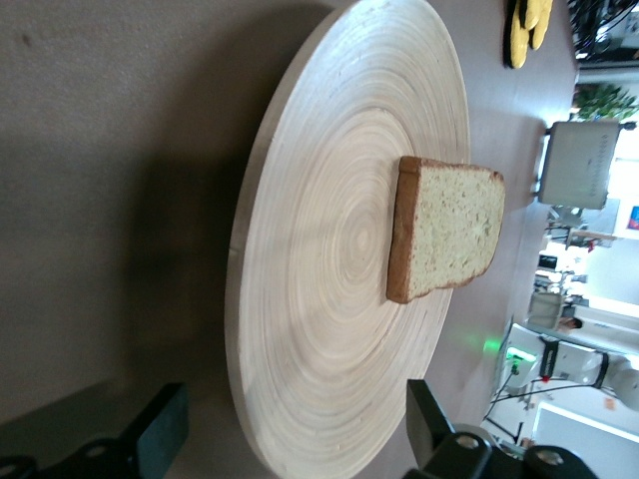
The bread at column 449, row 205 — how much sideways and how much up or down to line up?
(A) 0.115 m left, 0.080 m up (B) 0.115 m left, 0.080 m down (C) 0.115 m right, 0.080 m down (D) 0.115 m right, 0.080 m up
D
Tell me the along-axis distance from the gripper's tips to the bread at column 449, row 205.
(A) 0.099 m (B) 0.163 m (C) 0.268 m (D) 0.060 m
B
